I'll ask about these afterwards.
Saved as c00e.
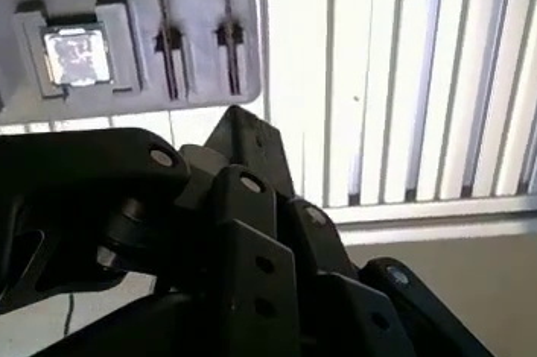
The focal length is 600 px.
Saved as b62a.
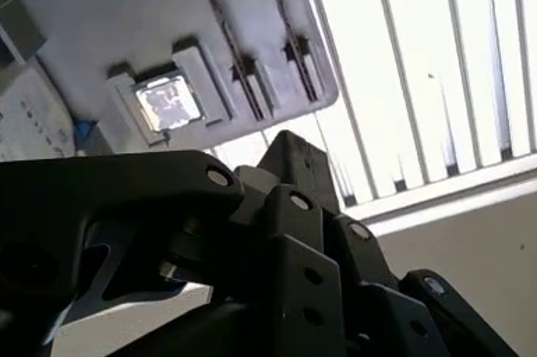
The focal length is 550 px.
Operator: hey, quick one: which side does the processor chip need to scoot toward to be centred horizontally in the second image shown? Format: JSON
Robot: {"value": "right"}
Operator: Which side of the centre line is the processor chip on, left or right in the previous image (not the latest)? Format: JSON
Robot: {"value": "left"}
